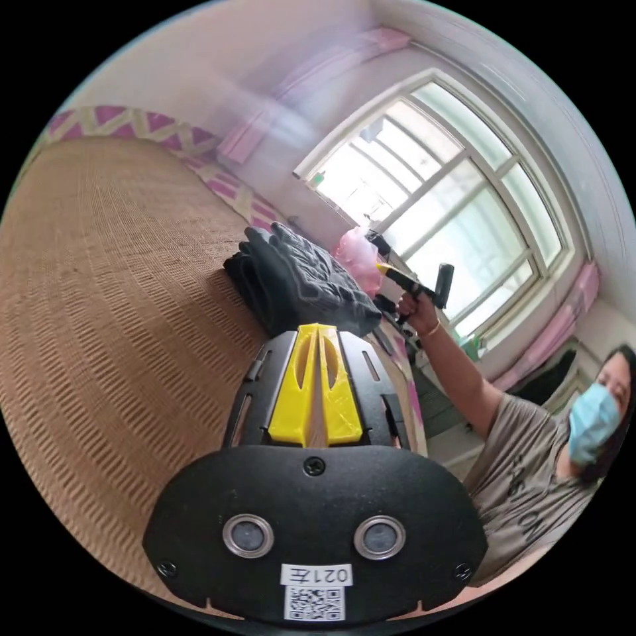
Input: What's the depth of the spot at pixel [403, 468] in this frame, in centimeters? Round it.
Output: Somewhere near 4 cm.
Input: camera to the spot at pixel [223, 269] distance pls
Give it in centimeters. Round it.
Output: 39 cm or so.
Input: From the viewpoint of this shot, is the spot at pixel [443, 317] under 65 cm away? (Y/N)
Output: N
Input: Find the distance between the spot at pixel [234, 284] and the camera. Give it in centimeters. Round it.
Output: I'd estimate 38 cm.
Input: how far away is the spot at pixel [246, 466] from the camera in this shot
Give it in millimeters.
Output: Approximately 45 mm.
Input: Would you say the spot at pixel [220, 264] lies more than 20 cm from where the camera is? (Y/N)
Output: Y
